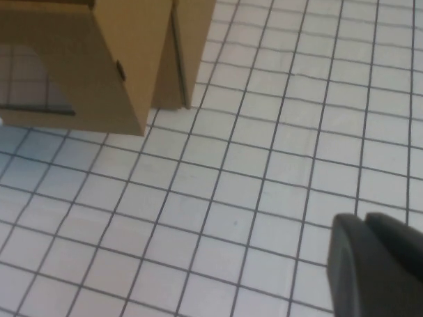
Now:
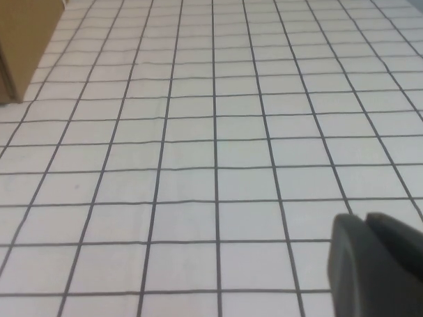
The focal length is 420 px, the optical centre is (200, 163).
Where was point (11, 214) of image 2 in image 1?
[186, 239]
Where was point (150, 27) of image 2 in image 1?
[310, 15]
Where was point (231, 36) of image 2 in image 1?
[394, 47]
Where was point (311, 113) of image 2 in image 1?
out of view
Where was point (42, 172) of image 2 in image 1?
[209, 199]
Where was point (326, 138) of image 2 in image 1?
out of view
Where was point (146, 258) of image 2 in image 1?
[288, 314]
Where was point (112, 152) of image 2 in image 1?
[265, 190]
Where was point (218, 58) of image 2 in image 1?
[376, 80]
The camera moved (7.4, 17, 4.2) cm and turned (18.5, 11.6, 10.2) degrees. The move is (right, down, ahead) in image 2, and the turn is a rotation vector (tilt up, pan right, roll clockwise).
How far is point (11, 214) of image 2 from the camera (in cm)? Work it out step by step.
Match in image 1: (186, 239)
Lens distortion: small
Corrected for the turn = (186, 239) rotated by (-18.5, -11.6, -10.2) degrees = (121, 407)
Disparity in y = 407 - 214 = 193 px
Pixels from centre = 407 - 163 = 244 px
Depth = (focal length * move down - pixels from centre * move ahead) / disparity = (420 * 17 - 244 * 4.2) / 193 = (7140 - 1024.8) / 193 = 6115.2 / 193 = 31.7 cm
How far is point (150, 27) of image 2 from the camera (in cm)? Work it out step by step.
Match in image 1: (310, 15)
Lens distortion: small
Corrected for the turn = (310, 15) rotated by (-18.5, -11.6, -10.2) degrees = (205, 150)
Disparity in y = 150 - 27 = 123 px
Pixels from centre = 150 - 163 = -13 px
Depth = (focal length * move down - pixels from centre * move ahead) / disparity = (420 * 17 - (-13) * 4.2) / 123 = (7140 - (-54.6)) / 123 = 7194.6 / 123 = 58.5 cm
